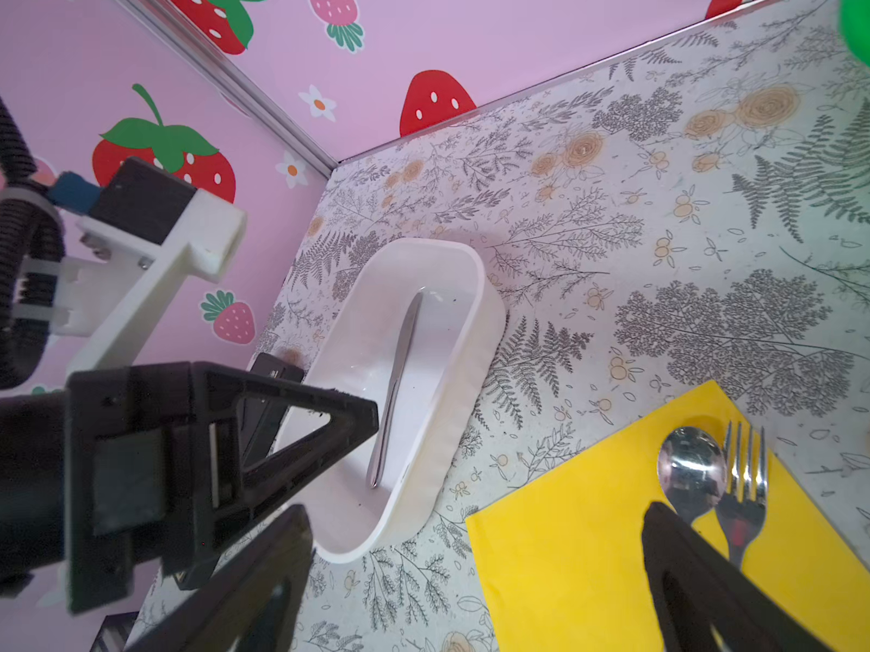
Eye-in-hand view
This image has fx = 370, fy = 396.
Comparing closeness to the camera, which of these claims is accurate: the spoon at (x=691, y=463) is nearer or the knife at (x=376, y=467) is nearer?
the spoon is nearer

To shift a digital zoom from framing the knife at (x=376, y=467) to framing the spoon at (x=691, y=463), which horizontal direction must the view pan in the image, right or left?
right

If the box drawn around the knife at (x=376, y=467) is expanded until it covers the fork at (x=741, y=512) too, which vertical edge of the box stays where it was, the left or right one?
left

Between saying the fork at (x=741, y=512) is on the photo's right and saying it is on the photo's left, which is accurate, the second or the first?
the first

